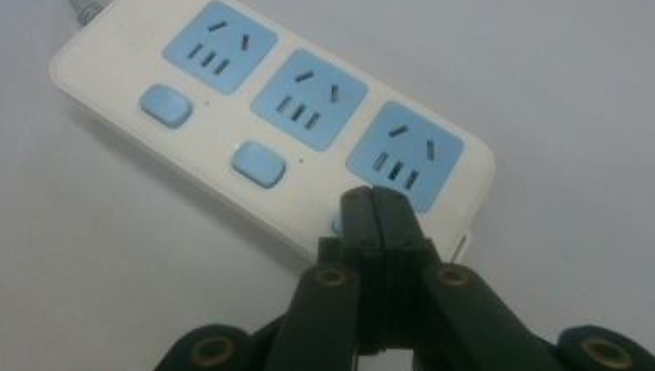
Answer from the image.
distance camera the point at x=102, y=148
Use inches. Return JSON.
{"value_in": 6.4}

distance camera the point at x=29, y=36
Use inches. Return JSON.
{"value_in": 7.1}

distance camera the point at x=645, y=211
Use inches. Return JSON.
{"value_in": 6.4}

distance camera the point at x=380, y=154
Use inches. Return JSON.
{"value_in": 5.3}

